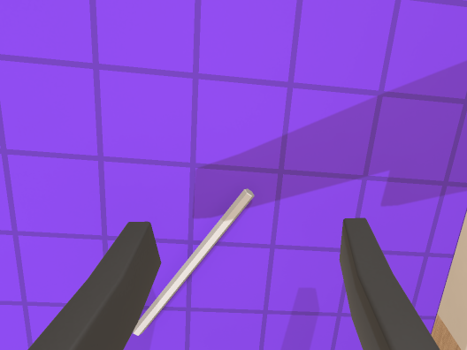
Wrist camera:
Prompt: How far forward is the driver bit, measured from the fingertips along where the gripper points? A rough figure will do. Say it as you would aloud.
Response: One centimetre.

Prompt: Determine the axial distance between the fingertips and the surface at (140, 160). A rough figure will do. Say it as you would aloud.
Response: Two centimetres.

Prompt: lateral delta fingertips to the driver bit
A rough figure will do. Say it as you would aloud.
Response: Left two centimetres.

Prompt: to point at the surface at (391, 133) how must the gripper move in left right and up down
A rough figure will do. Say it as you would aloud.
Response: Right five centimetres, up two centimetres.

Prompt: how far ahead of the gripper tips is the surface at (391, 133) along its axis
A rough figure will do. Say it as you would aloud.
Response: Three centimetres.

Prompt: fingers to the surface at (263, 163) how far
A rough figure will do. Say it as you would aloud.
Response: Three centimetres.

